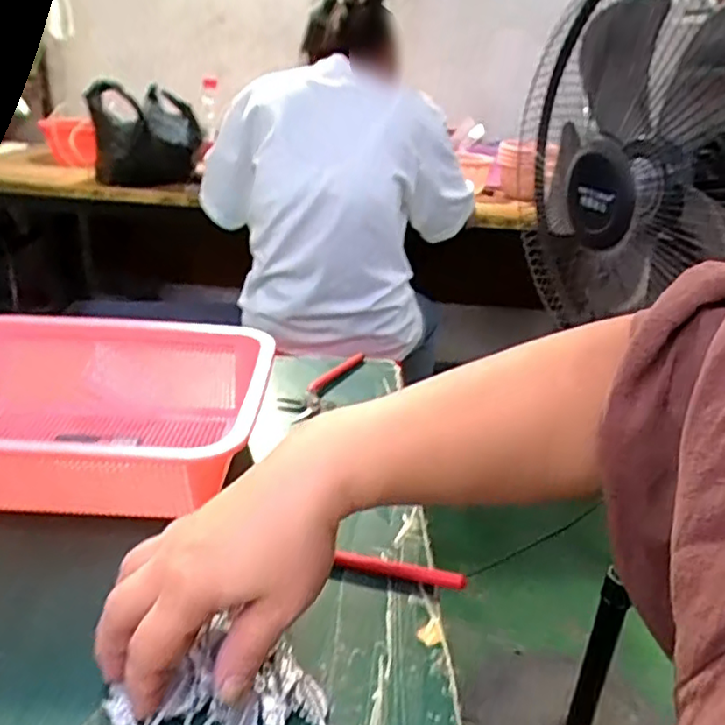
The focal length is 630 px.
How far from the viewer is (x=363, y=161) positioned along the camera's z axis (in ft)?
3.410

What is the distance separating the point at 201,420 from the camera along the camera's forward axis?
0.536m

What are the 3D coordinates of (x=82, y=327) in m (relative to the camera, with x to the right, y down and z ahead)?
(-0.232, -0.029, 0.527)

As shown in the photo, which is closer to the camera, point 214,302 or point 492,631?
point 492,631

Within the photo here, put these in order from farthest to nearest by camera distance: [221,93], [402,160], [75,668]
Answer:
[221,93] > [402,160] > [75,668]

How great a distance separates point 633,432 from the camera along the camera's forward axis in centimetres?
29.0

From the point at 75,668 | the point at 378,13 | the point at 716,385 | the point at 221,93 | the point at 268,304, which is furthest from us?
the point at 221,93

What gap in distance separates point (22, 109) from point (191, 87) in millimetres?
457

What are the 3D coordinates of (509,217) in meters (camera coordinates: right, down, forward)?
(0.319, -0.316, 1.383)

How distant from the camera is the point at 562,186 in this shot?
0.655m

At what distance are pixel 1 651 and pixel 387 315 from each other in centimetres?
89.8

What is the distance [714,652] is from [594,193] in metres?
0.464

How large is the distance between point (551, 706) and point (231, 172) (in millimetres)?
1065

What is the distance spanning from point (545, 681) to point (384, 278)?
2.512 feet

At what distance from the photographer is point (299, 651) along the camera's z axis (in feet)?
1.107

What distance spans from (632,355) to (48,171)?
4.534 ft

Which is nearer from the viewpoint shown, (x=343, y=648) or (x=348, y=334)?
(x=343, y=648)

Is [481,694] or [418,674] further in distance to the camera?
[481,694]

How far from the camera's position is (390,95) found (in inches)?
38.50

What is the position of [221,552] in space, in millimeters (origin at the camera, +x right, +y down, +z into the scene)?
(-59, 79, 266)

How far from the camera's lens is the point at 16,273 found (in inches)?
70.75

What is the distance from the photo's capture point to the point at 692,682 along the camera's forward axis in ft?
0.742

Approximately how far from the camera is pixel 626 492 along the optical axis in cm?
29.9
